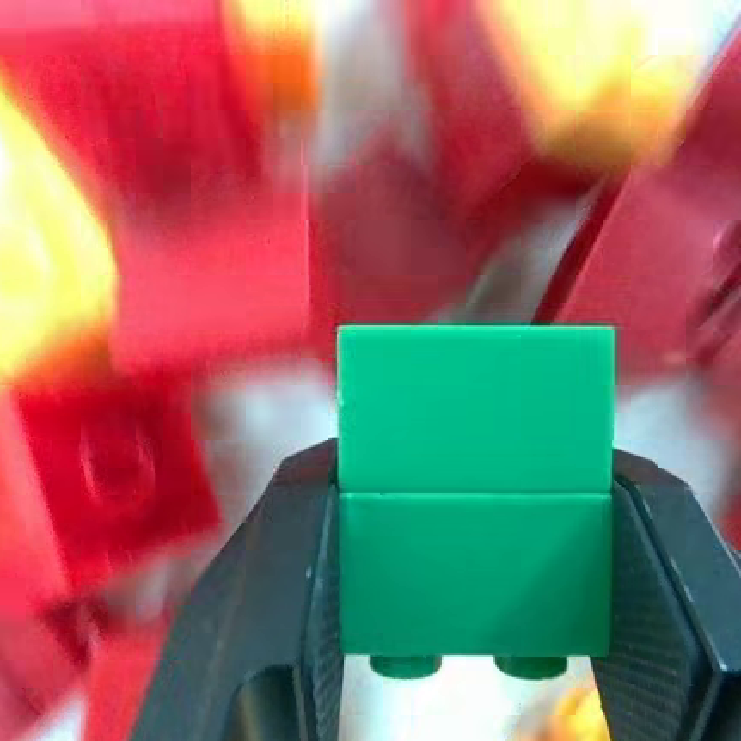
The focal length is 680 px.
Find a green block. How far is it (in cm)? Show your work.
Position in the image: (477, 483)
Endpoints: (476, 325), (476, 654)
Size in pixels = 654 − 325 = 329 px
True size ≈ 3.8 cm
Distance = focal length × true size / size in pixels = 680 × 3.8 / 329 = 7.9 cm
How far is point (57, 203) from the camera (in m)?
0.109
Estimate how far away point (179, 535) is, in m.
0.115
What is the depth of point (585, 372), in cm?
7.8
